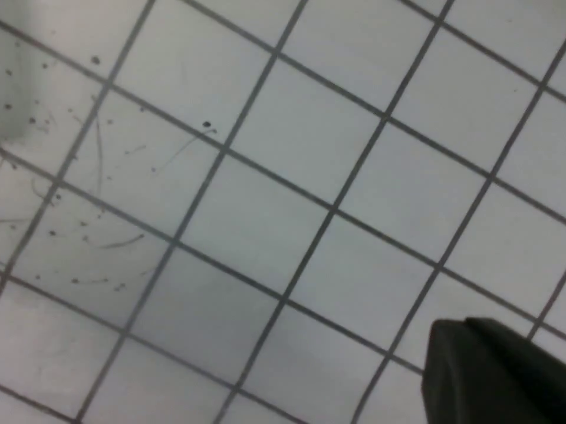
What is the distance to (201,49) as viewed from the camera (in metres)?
0.197

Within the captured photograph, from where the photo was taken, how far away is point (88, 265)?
0.653 ft

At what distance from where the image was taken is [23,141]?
193 mm

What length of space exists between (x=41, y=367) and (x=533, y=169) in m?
0.205

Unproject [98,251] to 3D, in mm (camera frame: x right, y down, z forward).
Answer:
(-69, 15, 199)

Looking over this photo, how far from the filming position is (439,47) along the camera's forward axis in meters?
0.207

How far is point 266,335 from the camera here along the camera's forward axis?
0.209 m

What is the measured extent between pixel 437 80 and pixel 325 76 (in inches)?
1.70

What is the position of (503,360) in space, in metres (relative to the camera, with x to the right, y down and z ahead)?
(0.038, 0.026, 0.094)

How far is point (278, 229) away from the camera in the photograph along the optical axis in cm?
20.6

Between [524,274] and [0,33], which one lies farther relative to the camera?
[524,274]

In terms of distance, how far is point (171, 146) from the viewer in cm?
19.9

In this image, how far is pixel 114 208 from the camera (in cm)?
19.9

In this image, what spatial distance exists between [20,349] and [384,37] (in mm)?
180

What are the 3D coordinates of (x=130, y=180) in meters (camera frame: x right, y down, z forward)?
(-0.057, -0.012, 0.198)

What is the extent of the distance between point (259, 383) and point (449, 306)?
0.081m

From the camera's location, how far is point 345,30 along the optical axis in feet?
0.664

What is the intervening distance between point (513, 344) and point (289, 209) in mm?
117

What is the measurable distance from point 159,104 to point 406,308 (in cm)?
12.4
